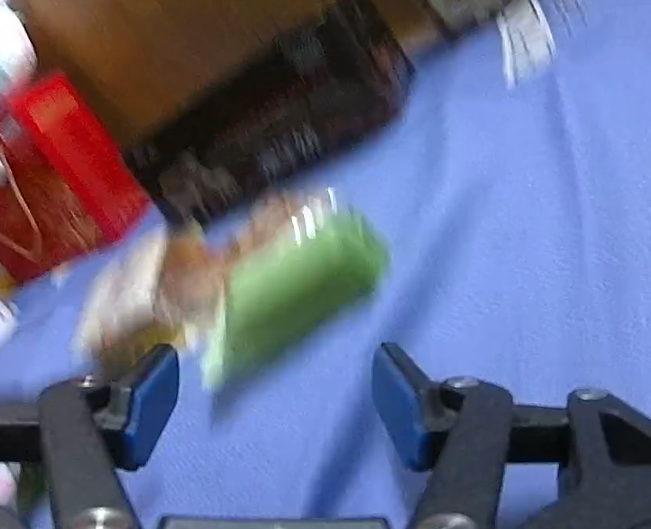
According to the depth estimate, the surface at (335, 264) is 8.8 inches from the camera.
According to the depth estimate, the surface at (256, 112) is 14.8 inches from the camera.
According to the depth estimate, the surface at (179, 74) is 24.1 inches from the camera.
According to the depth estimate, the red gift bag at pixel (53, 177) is 22.6 inches from the camera.
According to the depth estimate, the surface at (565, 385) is 5.4 inches from the camera.
